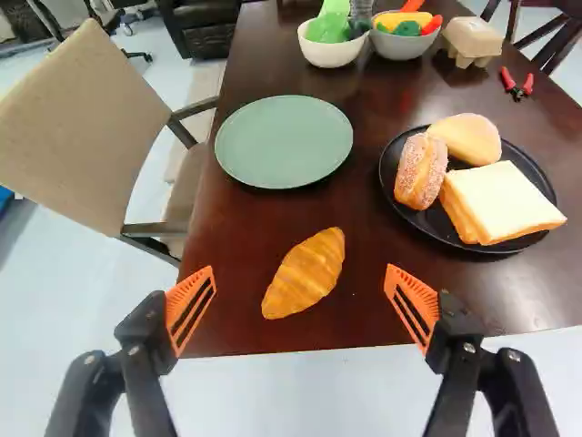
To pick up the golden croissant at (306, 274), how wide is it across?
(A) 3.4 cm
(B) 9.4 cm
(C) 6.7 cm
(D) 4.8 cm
C
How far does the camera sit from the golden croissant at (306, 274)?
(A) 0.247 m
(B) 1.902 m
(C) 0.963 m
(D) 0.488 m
A
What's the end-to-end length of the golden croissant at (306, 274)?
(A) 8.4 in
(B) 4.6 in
B
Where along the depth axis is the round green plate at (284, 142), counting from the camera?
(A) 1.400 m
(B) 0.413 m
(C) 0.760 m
B
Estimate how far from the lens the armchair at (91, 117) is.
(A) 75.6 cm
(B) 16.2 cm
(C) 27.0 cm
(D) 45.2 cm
D
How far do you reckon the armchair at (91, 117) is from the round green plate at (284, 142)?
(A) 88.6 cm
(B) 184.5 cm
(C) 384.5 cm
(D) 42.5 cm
D
